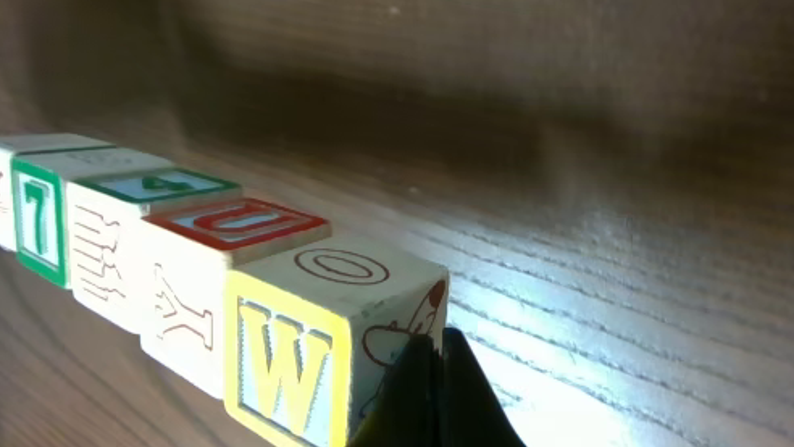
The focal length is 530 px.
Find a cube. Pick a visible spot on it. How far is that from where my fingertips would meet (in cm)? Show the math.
Where the fingertips would meet: pixel (420, 375), depth ≈ 9.5 cm
Cube: pixel (331, 300), depth ≈ 8.7 cm
Forward = object depth − fingertip depth = 8.7 − 9.5 = -0.8 cm
Right of the fingertips ≈ -1.5 cm
Down from the fingertips ≈ -1.5 cm
Distance = √(forward² + right² + down²) = √((-0.8)² + (-1.5)² + (-1.5)²) = 2.3 cm
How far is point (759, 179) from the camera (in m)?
0.128
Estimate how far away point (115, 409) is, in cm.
24.9
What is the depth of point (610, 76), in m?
0.141
